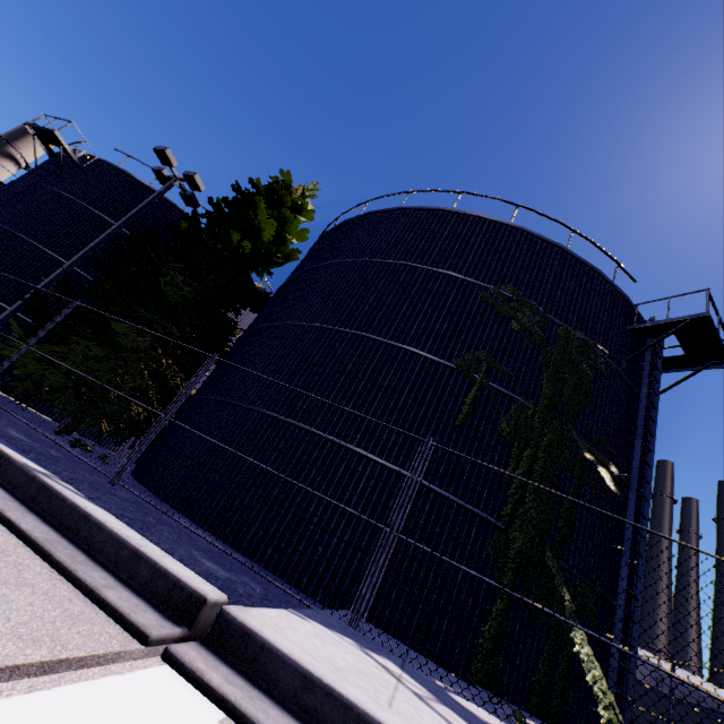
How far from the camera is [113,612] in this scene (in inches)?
87.0

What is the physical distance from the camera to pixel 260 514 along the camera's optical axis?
7832 millimetres

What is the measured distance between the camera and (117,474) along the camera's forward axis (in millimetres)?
6766

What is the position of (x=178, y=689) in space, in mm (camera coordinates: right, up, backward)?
(-950, -1693, -1871)

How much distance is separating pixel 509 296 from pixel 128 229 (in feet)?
63.0

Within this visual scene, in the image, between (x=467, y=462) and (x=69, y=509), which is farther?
(x=467, y=462)

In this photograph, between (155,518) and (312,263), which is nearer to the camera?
(155,518)

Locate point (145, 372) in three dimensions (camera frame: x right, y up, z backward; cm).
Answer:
(-773, -38, -1292)

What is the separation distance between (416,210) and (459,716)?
13.4 meters

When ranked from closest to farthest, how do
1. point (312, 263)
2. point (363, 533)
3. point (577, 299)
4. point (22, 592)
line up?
1. point (22, 592)
2. point (363, 533)
3. point (577, 299)
4. point (312, 263)

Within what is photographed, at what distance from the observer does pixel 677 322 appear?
11133 mm

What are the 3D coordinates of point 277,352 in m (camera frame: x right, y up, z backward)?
(-2.56, 0.29, -10.98)

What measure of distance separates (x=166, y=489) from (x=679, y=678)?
9.95 metres

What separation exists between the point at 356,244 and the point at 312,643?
1227 cm

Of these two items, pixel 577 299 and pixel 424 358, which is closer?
pixel 424 358

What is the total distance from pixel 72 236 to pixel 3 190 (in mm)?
4536

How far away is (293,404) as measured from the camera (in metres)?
9.40

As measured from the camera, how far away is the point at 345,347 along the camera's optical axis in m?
10.1

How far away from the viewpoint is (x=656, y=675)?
45438 millimetres

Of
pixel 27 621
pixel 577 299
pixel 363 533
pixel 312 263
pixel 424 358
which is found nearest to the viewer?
pixel 27 621

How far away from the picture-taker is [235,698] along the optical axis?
1.93 m

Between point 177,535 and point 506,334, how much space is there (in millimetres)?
8962

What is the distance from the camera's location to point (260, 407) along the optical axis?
9.66m
